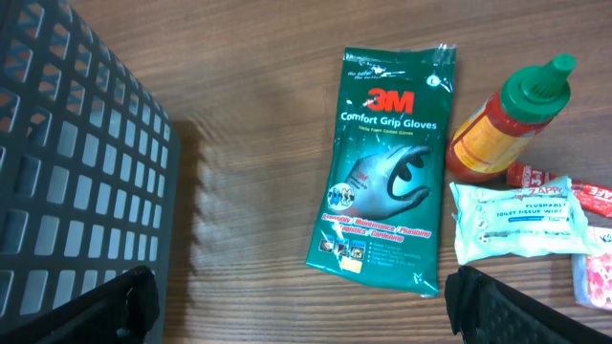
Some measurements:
Plotting raw top-origin pixel (x, y) centers on a standard y-up chart, which point sits nearer the chart's top, the green ribbed lid or the white packet at (x=528, y=223)? the white packet
In a top-bottom mirrored copy of this photo, which side shows the green ribbed lid, right or left? right
